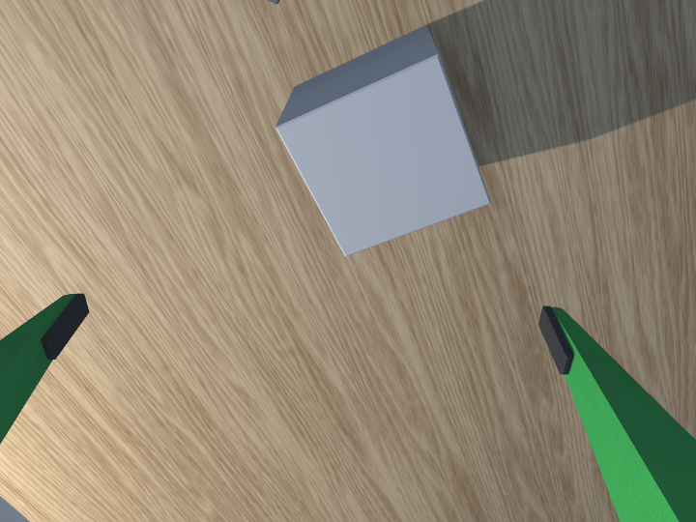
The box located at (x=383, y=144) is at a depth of 21.9 centimetres.
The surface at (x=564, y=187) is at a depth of 29.1 centimetres.
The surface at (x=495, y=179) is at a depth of 29.0 centimetres.
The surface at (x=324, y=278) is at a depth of 33.0 centimetres.
